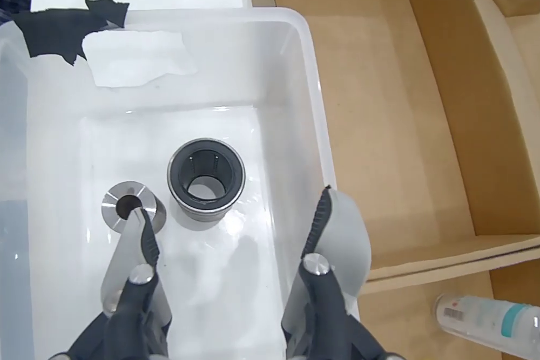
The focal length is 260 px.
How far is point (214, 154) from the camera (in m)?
0.18
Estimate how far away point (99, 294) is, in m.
0.22
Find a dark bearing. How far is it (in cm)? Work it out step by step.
Location: (199, 158)
Endpoints: (179, 205), (232, 148)
Size in the image = √((232 − 179)² + (205 − 148)²) = 78 px
Physical size ≈ 5.1 cm
Depth = focal length × physical size / size in the image = 260 × 5.1 / 78 = 17.0 cm
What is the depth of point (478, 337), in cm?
19.7
